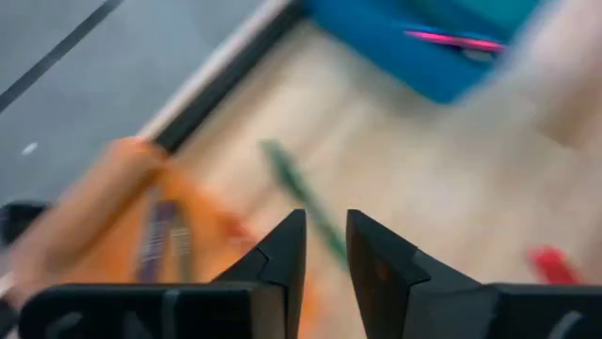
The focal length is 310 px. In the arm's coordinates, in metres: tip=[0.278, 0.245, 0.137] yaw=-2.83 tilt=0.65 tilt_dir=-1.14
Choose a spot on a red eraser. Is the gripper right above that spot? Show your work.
Red eraser: pixel (557, 272)
Going straight down, the gripper lands at: (332, 248)
Error right in the picture ≈ 0.177 m
Error up in the picture ≈ -0.019 m
Picture right, in the arm's axes = (cos(yaw), sin(yaw)) = (cos(-2.83), sin(-2.83)) = (-0.952, -0.307)
Picture up, in the arm's axes = (-sin(yaw), cos(yaw)) = (0.307, -0.952)
Move = error right × picture right + error up × picture up = 0.177 × (-0.952, -0.307) + (-0.019) × (0.307, -0.952) = (-0.174, -0.036) m
Goal = tip + move = (0.278, 0.245) + (-0.174, -0.036) = (0.104, 0.209) m
Distance to move = √((-0.174)² + (-0.036)²) = 0.178 m
Lined up (within 0.02 m)? 0.178 ≥ 0.02, so no
